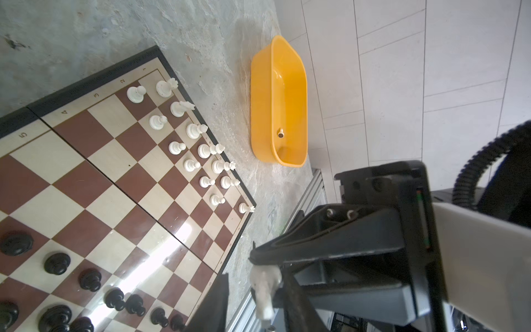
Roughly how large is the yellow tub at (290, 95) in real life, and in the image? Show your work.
True span: about 24.3 cm
Edges: (279, 35), (279, 163)
Apparent span = 163 - 35 = 128 px
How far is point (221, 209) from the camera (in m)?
0.314
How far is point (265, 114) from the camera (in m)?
0.358
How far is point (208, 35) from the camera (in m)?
0.318
